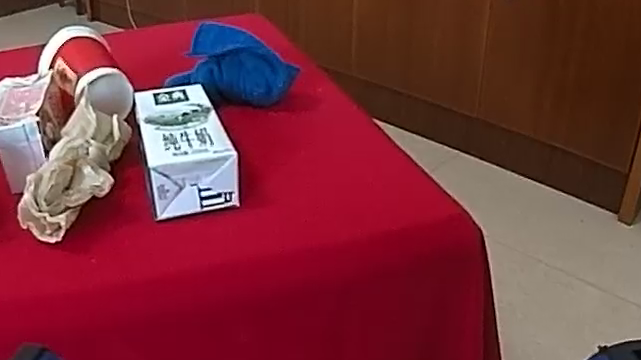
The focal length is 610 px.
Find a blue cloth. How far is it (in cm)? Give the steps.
Pixel: (239, 67)
Edge pixels: (188, 51), (291, 88)
Span in the image = sqrt((291 - 188)^2 + (88 - 51)^2) = 109 px
Physical span: about 9.1 cm
Distance from the camera = focal length * physical span / span in the image = 610 * 9.1 / 109 = 50.9 cm
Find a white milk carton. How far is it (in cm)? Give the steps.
Pixel: (189, 162)
Edge pixels: (144, 157), (231, 142)
Span in the image = sqrt((231 - 144)^2 + (157 - 142)^2) = 88 px
Physical span: about 5.3 cm
Distance from the camera = focal length * physical span / span in the image = 610 * 5.3 / 88 = 36.7 cm
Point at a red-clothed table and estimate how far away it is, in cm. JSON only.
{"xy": [157, 335], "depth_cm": 31.6}
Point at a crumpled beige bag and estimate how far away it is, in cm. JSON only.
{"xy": [67, 180], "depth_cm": 33.5}
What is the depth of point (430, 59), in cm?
140.5
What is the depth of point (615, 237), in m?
1.14
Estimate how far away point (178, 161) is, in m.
0.35
